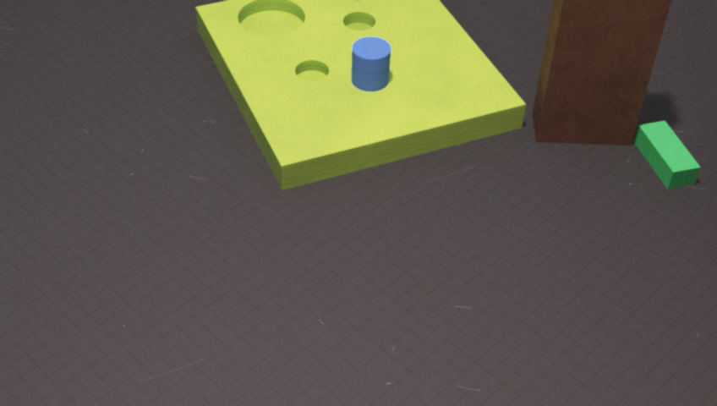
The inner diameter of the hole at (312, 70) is 23 mm.
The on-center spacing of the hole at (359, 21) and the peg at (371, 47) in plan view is 69 mm.
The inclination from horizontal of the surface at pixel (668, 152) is 0°.
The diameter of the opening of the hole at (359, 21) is 24 mm.
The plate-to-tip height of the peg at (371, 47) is 26 mm.
